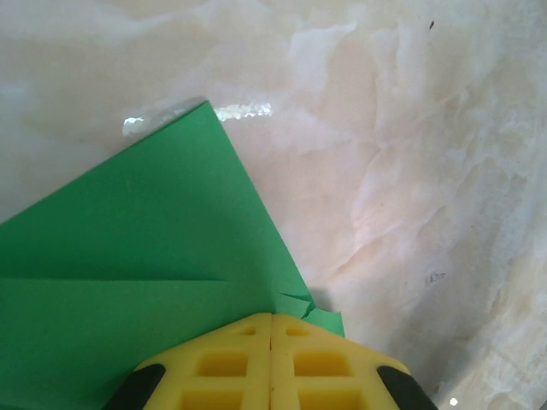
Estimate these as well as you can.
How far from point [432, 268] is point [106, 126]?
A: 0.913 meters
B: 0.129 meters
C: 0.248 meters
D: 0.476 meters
B

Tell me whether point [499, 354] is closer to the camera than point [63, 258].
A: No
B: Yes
A

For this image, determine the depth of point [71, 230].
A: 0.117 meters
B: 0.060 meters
B

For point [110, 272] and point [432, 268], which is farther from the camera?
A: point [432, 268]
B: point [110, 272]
A

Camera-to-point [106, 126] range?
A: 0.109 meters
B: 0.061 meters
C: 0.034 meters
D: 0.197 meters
B

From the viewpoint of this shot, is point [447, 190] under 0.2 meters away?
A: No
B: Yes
B

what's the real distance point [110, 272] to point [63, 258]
0.009 meters

